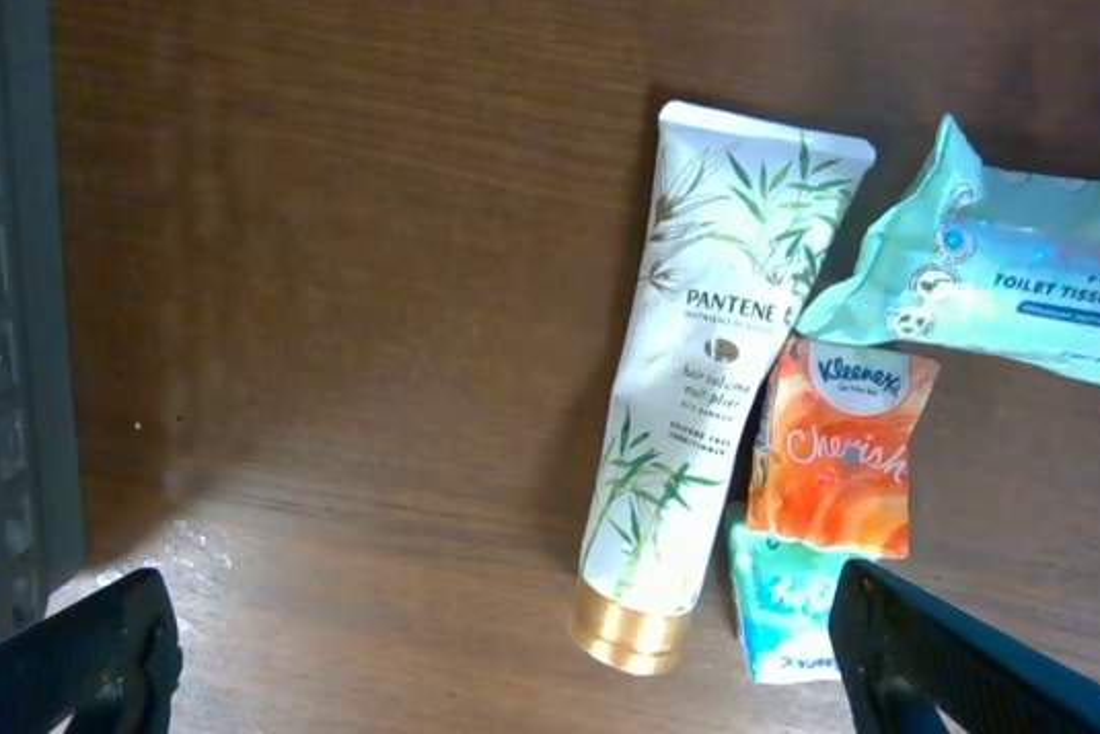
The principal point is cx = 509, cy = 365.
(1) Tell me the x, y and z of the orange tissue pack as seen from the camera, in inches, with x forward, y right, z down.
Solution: (9.4, 4.8, 0.5)
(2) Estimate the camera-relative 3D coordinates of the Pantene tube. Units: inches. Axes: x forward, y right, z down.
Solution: (9.2, 3.5, -2.6)
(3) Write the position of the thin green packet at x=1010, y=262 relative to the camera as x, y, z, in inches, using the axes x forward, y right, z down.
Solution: (8.3, 6.3, -1.3)
